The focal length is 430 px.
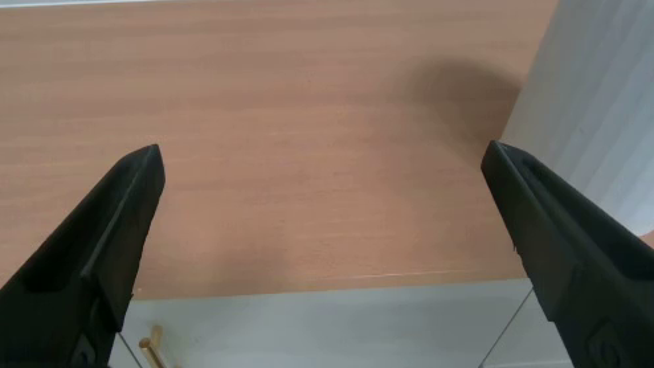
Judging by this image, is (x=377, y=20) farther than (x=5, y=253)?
Yes

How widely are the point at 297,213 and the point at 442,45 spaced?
0.36 m

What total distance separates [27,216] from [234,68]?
0.29m

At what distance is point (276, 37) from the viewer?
592 millimetres

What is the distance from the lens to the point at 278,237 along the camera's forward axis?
35.6cm

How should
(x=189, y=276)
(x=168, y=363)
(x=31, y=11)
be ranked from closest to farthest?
1. (x=189, y=276)
2. (x=168, y=363)
3. (x=31, y=11)

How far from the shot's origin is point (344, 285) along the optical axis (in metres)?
0.34

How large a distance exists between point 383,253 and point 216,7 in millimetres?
495

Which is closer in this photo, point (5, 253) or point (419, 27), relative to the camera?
point (5, 253)

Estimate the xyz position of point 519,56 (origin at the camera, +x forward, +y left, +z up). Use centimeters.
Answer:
(59.4, -25.7, 17.2)

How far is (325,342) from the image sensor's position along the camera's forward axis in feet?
1.46

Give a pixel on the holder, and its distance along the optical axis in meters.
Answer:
(620, 80), 0.304 meters

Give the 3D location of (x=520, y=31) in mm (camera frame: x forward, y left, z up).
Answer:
(650, -284, 225)

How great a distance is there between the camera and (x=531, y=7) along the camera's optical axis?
28.22 inches

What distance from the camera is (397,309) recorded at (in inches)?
15.76

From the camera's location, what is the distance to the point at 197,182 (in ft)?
1.29

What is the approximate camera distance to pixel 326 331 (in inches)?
16.65

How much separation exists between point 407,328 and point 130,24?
54.9cm
